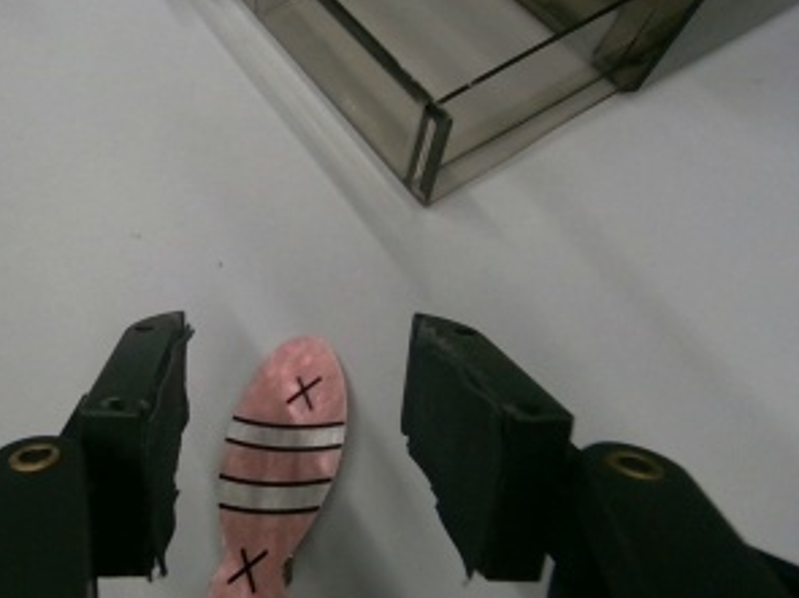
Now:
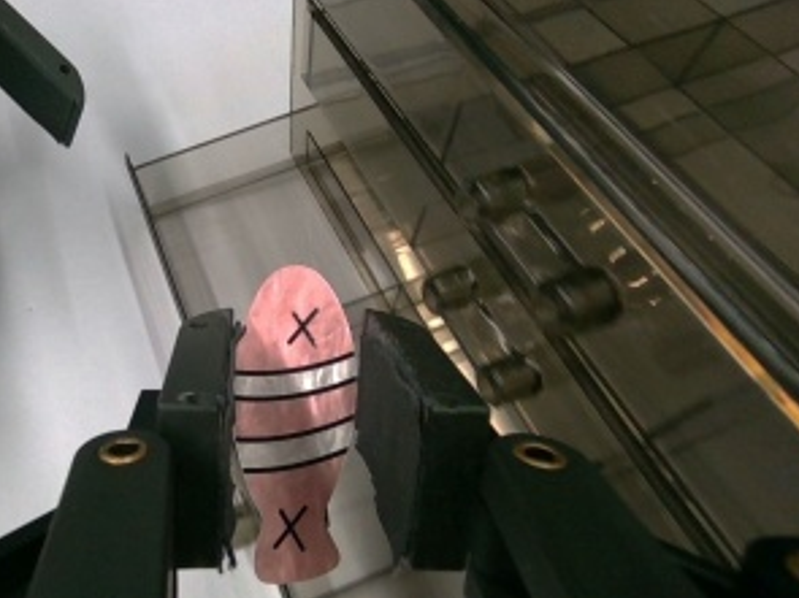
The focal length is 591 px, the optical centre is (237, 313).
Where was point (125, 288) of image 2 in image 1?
out of view
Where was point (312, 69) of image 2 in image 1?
out of view
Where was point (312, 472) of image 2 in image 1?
moved
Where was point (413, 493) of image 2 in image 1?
on the gripper
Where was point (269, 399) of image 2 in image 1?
moved
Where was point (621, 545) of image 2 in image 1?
on the gripper
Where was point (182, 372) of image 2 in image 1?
on the gripper
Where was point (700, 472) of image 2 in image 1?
out of view
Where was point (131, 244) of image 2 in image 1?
out of view
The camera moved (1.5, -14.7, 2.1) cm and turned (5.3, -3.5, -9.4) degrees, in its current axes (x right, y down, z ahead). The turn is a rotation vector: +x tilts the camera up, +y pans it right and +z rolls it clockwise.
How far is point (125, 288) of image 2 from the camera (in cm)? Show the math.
Match in image 1: out of view, so can't triangulate
Depth by eye ≈ 21.3 cm
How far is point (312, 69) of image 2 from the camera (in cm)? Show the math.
Match in image 1: out of view, so can't triangulate
Depth by eye ≈ 19.5 cm
